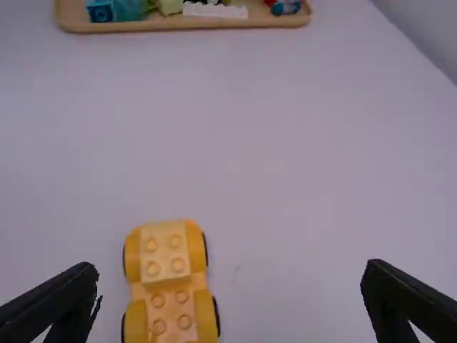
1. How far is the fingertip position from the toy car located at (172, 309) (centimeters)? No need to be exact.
11 centimeters
